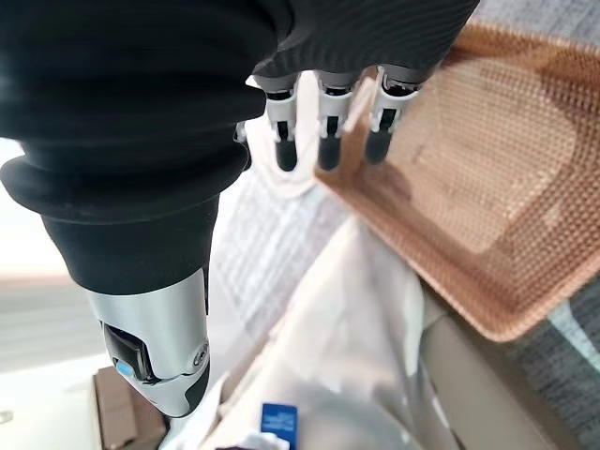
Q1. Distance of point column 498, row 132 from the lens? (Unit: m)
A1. 0.408 m from the camera.

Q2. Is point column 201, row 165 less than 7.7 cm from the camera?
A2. yes

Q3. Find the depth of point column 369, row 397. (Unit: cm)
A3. I'd say 33.9 cm.

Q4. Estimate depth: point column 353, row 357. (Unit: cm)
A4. Point column 353, row 357 sits about 36.1 cm away.

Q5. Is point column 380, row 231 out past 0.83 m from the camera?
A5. no

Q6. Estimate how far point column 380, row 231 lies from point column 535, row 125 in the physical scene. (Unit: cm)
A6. Roughly 23.2 cm in a straight line.

